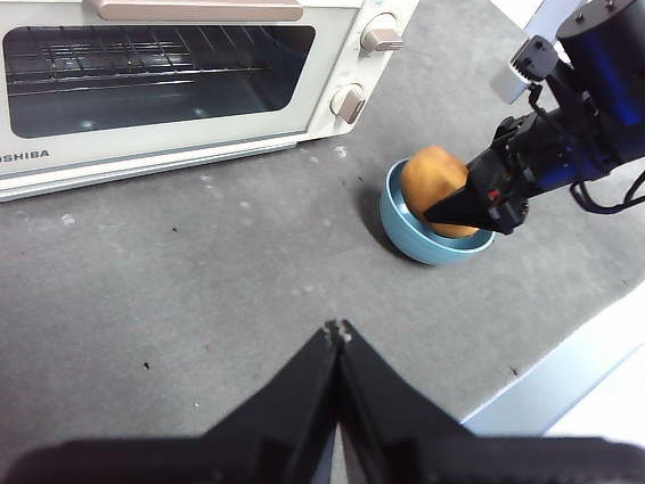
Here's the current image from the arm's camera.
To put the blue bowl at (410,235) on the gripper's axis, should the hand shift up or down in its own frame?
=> down
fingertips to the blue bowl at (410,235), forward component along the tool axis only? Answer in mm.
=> 336mm
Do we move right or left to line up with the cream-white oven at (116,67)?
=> left
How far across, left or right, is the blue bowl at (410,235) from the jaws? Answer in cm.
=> 6.7cm to the right
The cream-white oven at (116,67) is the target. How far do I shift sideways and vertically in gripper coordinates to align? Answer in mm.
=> 149mm to the left; 53mm up
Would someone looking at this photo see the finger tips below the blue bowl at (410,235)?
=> yes
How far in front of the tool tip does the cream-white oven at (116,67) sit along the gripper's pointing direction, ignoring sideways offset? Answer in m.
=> 0.264m
